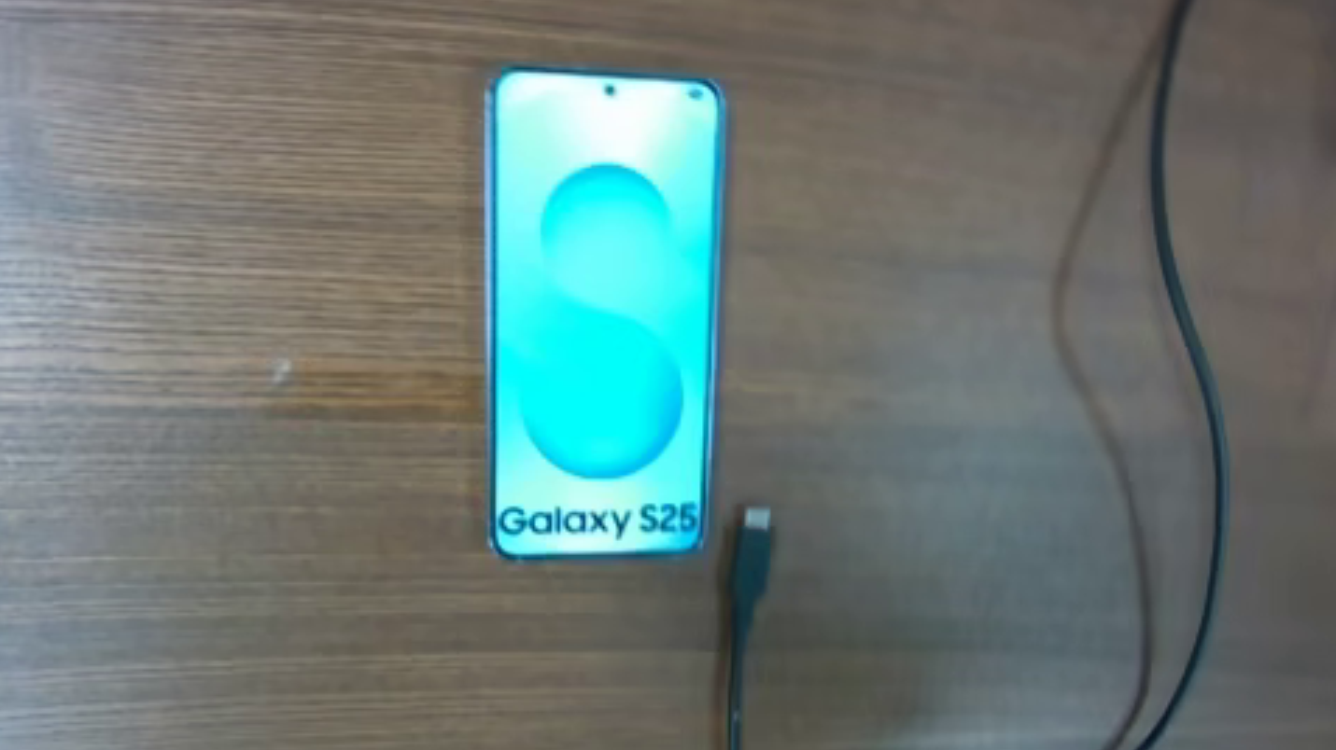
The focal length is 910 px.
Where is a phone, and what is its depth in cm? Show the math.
Pixel: (600, 138)
Edge pixels: (606, 74), (606, 555)
Size in the image = 555 − 74 = 481 px
Real size ≈ 14.5 cm
Depth = focal length × real size / size in the image = 910 × 14.5 / 481 = 27.4 cm
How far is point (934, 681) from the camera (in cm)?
33.5
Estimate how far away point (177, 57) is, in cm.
24.9
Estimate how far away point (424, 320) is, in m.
0.28
